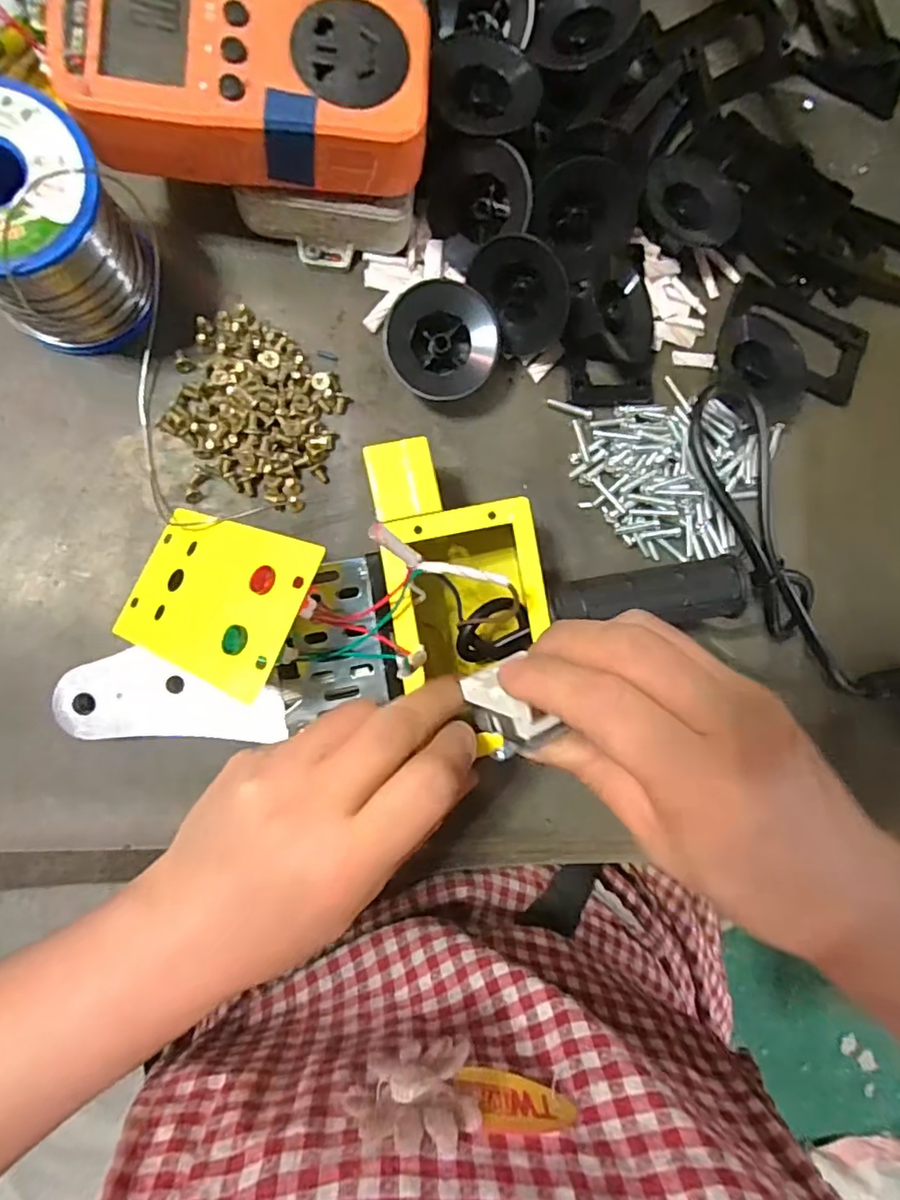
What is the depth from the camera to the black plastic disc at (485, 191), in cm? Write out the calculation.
Edge pixels: (426, 191), (532, 191)
True size parallel to the image plane ≈ 4.7 cm
Apparent size = 532 - 426 = 106 px
Focal length ≈ 590 px
Depth = focal length · true size / apparent size = 590 · 4.7 / 106 = 26.2 cm
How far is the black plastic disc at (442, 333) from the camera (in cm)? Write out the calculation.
Edge pixels: (442, 278), (442, 404)
True size parallel to the image plane ≈ 5.7 cm
Apparent size = 404 - 278 = 126 px
Depth = focal length · true size / apparent size = 590 · 5.7 / 126 = 26.7 cm
